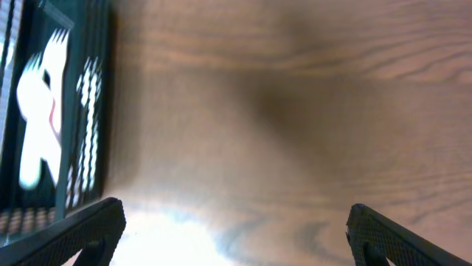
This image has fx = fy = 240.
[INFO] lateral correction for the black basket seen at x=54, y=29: Left
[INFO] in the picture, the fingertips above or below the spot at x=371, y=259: Above
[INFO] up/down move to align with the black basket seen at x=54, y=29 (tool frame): Up 0.065 meters
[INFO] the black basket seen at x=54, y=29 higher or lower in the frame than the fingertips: Higher
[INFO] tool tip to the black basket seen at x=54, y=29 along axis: 0.254 meters
